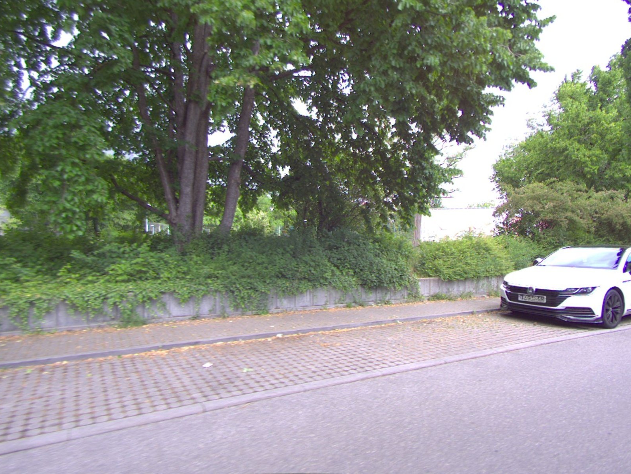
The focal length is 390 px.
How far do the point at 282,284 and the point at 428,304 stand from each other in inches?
125

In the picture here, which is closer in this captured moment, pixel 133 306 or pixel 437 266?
pixel 133 306

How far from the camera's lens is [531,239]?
13.8 m

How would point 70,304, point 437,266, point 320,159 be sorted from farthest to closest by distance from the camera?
1. point 320,159
2. point 437,266
3. point 70,304

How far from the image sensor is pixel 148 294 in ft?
20.7

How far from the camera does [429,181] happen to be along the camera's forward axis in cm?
949

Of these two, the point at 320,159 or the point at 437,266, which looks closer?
the point at 437,266

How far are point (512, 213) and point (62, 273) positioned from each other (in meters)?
14.3

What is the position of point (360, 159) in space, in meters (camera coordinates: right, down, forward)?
(1.31, -2.20, 11.54)

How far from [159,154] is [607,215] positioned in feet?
50.5

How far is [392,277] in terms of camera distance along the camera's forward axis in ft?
29.2

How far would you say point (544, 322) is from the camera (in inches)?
276

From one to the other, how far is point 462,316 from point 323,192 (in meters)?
5.39

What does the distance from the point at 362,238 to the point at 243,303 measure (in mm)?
3776

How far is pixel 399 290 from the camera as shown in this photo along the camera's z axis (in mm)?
9104

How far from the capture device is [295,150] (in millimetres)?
10646

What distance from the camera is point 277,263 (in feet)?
25.5

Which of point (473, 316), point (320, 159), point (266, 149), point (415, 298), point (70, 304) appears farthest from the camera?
point (320, 159)

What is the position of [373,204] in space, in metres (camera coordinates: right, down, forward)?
(1.99, -1.09, 13.45)

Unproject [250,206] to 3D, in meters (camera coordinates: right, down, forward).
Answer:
(-2.32, -1.04, 13.69)

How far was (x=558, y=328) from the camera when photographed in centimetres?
660

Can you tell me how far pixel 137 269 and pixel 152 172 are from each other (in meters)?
5.72

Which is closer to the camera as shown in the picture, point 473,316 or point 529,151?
point 473,316
